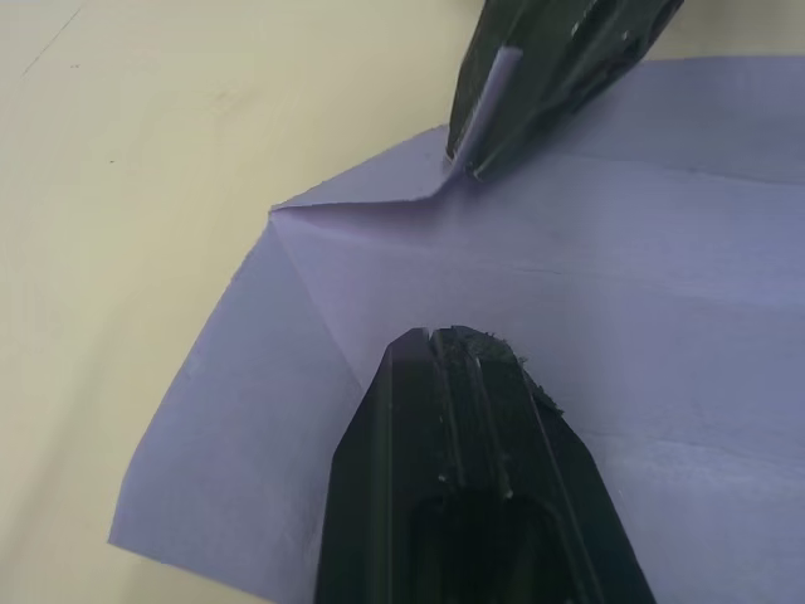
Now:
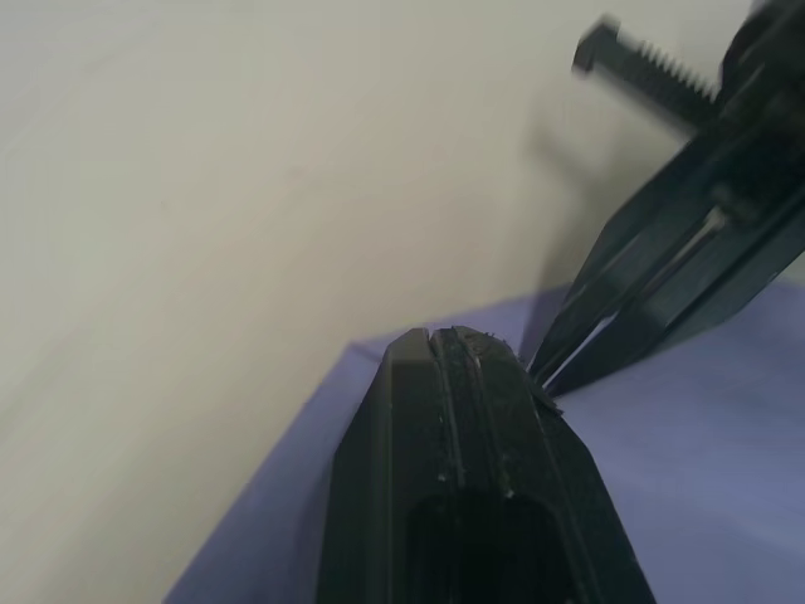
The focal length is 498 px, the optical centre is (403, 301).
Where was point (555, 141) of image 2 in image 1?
out of view
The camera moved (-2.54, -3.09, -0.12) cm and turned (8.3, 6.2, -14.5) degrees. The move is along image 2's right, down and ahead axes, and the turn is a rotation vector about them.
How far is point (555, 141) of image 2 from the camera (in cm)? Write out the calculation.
Match in image 1: out of view, so can't triangulate
Depth by eye: about 17.5 cm
